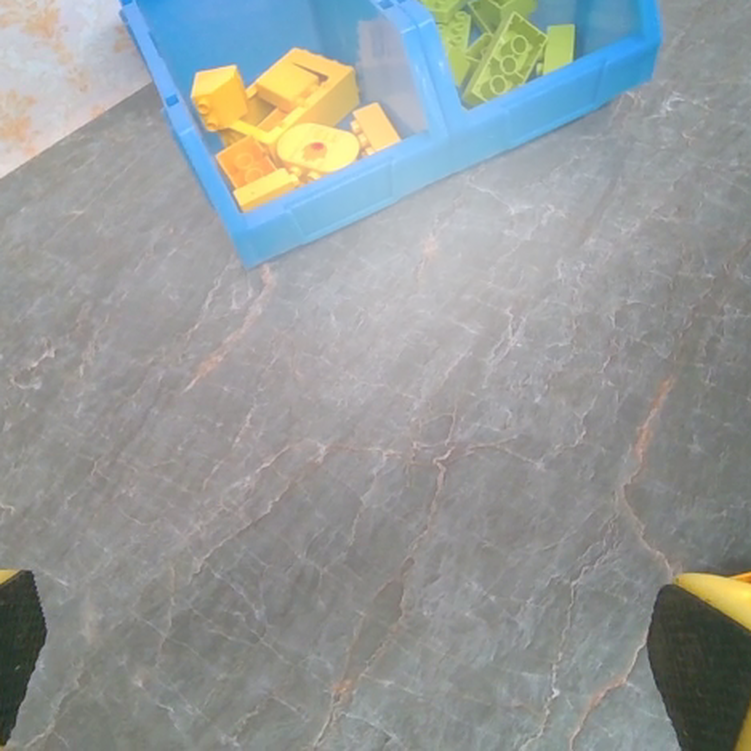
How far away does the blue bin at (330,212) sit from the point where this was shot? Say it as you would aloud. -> Sixteen inches.
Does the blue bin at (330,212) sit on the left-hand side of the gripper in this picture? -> Yes.
